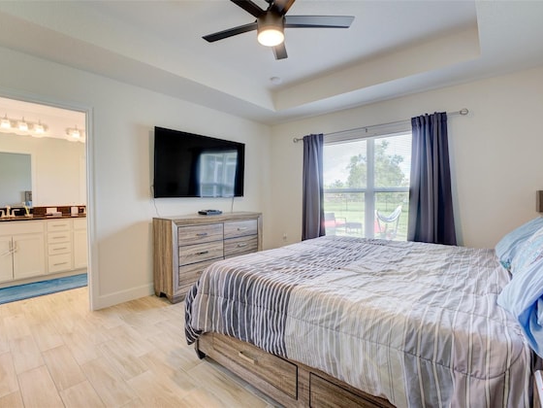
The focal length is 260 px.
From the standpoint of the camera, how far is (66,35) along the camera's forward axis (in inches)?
81.4

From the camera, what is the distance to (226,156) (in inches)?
154

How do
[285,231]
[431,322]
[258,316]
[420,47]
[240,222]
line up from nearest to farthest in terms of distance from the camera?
[431,322] → [258,316] → [420,47] → [240,222] → [285,231]

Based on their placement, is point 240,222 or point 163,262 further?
point 240,222

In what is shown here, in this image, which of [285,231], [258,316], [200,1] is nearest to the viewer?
[258,316]

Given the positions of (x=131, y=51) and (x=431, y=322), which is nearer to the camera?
(x=431, y=322)

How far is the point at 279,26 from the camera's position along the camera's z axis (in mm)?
1877

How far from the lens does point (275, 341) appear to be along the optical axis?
1388 mm

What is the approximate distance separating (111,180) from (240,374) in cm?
241

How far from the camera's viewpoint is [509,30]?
2009 millimetres

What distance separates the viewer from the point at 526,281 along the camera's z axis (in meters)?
0.93

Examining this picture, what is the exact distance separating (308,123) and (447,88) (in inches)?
74.1

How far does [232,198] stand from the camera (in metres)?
4.21

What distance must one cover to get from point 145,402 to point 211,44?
3.05 meters

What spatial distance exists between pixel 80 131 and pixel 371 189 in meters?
4.74

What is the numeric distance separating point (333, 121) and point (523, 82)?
2.09 meters

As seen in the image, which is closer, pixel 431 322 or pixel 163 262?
pixel 431 322

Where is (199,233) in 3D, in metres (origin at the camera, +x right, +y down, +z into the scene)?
(-0.87, 0.35, 3.14)

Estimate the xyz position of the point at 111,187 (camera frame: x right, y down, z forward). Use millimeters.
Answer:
(-1767, -177, 2879)

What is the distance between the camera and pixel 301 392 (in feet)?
4.38

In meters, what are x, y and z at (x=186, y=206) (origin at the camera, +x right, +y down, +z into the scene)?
(-1.17, 0.03, 3.60)

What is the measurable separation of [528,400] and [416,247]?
1735 mm

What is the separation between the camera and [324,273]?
1.64 m
